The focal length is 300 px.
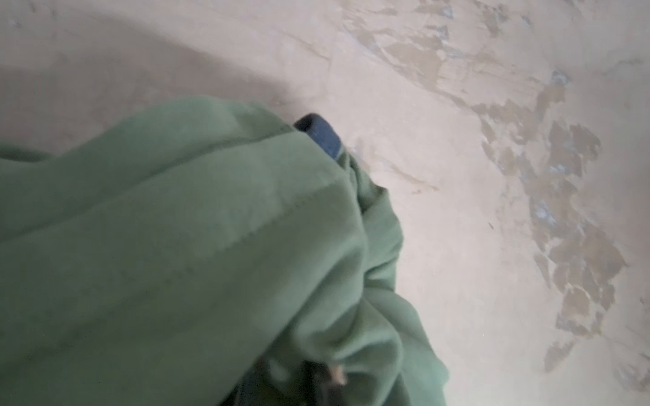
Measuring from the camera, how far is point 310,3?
171 mm

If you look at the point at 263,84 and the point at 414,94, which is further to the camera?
the point at 414,94

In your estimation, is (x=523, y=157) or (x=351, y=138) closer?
(x=351, y=138)

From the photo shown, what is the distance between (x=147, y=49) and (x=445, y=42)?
0.18 meters

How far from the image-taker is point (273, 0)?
0.16 metres

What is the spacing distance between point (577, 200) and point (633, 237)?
68mm

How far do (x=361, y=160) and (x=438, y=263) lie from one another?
7.5cm

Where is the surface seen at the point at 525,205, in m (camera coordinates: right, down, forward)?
(0.134, 0.001, 0.233)

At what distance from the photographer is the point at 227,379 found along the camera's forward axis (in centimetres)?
7.5

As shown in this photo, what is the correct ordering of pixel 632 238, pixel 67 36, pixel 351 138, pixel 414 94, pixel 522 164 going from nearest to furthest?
pixel 67 36 < pixel 351 138 < pixel 414 94 < pixel 522 164 < pixel 632 238

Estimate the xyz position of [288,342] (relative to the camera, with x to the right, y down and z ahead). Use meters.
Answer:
(-0.011, 0.038, 0.088)

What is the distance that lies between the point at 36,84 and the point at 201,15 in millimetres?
78

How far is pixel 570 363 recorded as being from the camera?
238 mm

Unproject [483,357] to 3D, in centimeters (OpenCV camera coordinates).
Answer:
(9.4, 8.7, 20.4)

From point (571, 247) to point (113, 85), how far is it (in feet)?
1.01

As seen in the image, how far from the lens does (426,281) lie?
190mm

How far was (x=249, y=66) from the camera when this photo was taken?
0.497 feet

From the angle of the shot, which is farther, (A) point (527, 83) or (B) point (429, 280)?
(A) point (527, 83)

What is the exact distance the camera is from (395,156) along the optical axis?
187 millimetres

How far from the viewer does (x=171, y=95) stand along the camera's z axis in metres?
0.13

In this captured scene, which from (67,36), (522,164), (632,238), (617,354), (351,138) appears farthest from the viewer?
(632,238)

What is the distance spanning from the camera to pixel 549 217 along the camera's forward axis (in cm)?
24.3

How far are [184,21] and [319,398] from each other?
0.515ft
